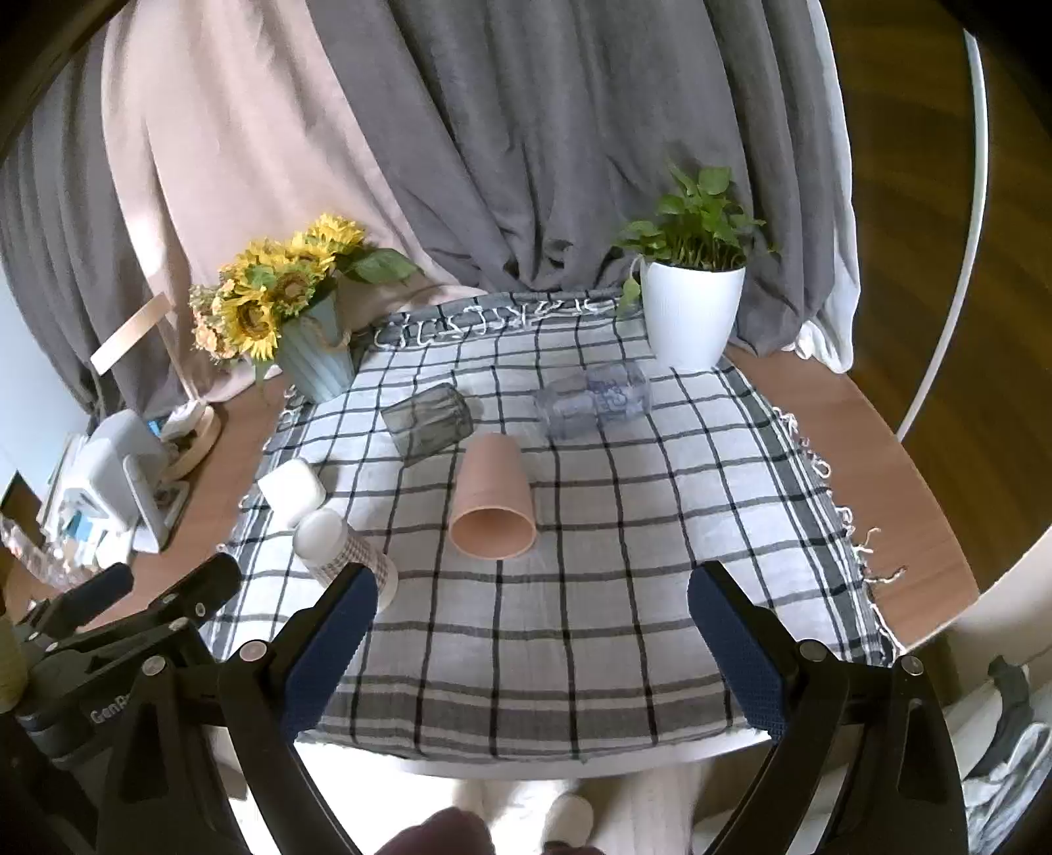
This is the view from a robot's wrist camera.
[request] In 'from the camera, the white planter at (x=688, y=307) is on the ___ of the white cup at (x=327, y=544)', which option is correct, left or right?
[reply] right
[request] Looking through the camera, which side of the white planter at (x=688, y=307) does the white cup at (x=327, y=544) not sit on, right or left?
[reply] right
